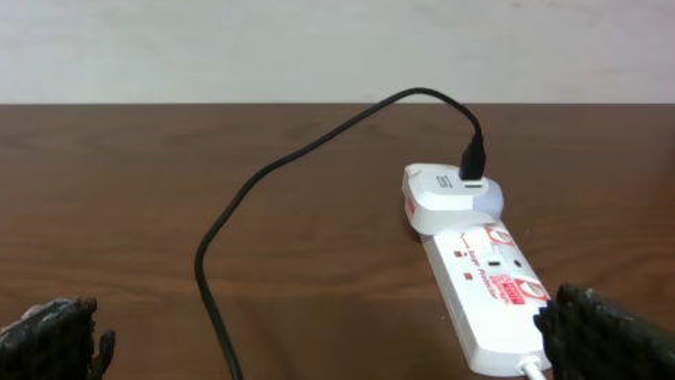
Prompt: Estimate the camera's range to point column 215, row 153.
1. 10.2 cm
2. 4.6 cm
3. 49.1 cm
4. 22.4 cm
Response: 3

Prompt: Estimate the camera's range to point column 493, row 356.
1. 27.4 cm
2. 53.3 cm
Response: 1

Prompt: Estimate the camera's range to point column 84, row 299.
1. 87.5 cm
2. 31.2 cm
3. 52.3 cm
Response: 2

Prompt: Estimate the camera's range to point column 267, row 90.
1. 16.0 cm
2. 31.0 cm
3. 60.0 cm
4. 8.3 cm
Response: 3

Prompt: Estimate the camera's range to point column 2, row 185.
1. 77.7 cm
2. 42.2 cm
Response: 2

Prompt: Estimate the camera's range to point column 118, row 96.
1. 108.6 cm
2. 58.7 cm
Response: 2

